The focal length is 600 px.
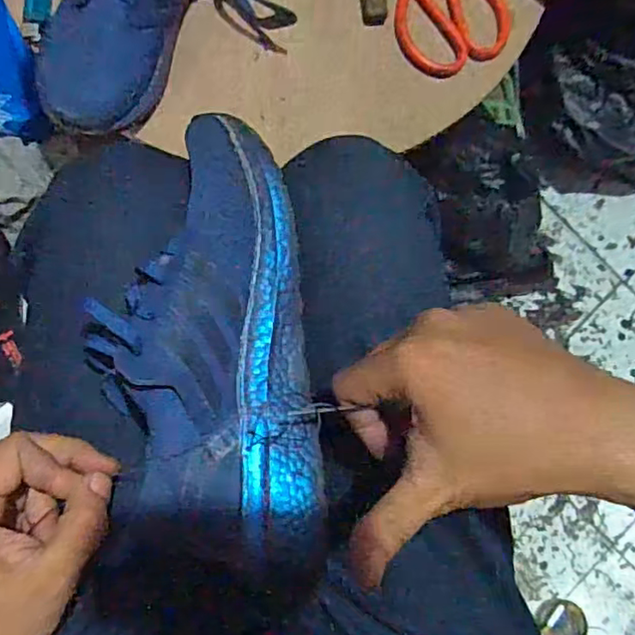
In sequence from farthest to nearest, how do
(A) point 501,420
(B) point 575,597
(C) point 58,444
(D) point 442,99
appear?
(B) point 575,597 → (D) point 442,99 → (C) point 58,444 → (A) point 501,420

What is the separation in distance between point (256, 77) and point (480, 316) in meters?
0.368

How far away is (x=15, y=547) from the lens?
260 mm

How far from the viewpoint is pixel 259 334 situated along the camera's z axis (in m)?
0.329

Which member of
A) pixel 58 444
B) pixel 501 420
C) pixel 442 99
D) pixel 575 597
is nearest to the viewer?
pixel 501 420

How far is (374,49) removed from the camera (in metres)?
0.589

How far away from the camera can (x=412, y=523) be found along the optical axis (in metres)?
0.263

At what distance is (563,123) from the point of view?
0.914m

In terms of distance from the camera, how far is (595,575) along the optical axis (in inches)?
35.43

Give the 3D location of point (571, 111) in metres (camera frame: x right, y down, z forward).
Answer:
(0.338, -0.276, 0.898)

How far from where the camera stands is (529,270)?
94.7 cm

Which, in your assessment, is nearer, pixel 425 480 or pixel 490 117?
pixel 425 480

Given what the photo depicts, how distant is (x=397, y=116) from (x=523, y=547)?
2.111 feet

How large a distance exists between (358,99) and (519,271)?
44.9 centimetres

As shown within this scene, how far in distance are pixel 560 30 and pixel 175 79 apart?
0.565 meters

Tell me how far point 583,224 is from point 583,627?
1.942ft

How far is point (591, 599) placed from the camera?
0.894m

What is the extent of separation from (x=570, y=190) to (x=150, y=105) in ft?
2.292

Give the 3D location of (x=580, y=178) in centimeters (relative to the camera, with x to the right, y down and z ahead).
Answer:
(38.8, -20.4, 98.6)

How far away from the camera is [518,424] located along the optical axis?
0.864ft

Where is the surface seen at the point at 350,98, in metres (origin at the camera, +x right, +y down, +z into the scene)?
(0.026, -0.199, 0.575)

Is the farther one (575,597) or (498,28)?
(575,597)
